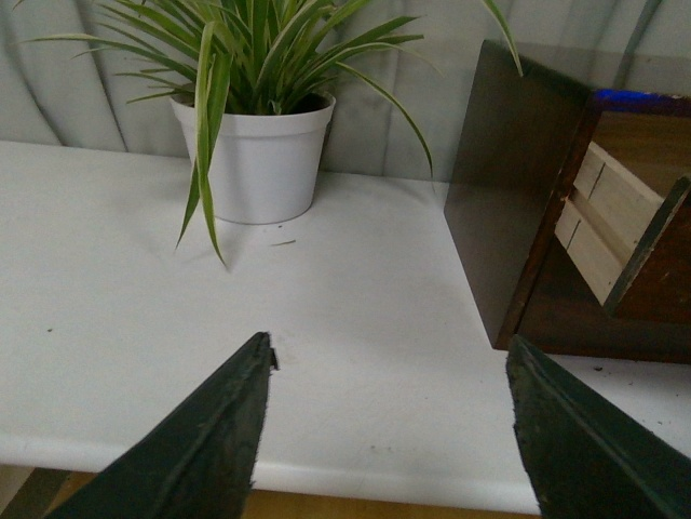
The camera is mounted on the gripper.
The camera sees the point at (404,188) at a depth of 23.3 in.
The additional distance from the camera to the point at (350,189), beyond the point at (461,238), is 5.0 in.
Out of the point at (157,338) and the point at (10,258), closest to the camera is the point at (157,338).
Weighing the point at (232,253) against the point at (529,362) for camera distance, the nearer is the point at (529,362).
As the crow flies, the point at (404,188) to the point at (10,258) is 17.7 in.
